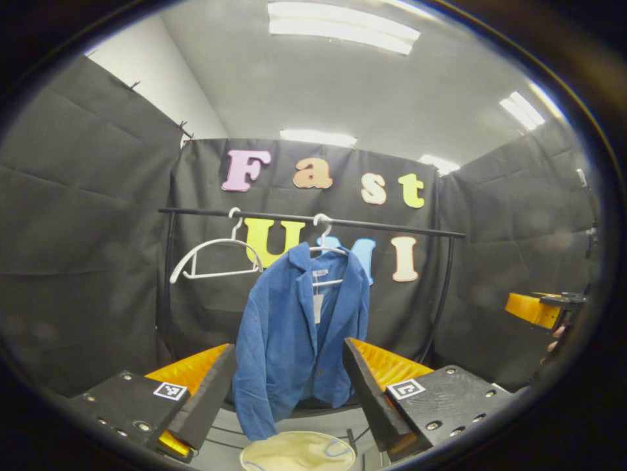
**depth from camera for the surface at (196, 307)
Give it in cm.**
102.2 centimetres.

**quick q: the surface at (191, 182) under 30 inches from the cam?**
No.

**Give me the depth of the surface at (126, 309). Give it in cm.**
68.2 centimetres.

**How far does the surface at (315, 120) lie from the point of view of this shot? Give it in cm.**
269.8 centimetres.

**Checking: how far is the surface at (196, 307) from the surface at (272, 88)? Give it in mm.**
2848 millimetres.

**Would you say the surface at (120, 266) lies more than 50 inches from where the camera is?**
No.

